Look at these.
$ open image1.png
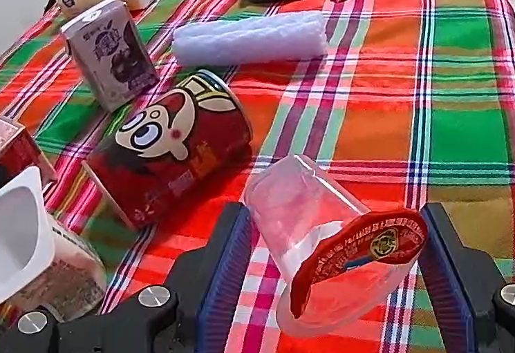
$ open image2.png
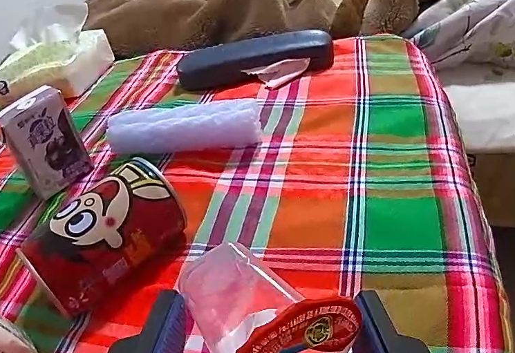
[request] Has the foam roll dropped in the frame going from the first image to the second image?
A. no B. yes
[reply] B
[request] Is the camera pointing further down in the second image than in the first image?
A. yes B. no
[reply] B
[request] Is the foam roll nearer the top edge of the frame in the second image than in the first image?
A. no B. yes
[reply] A
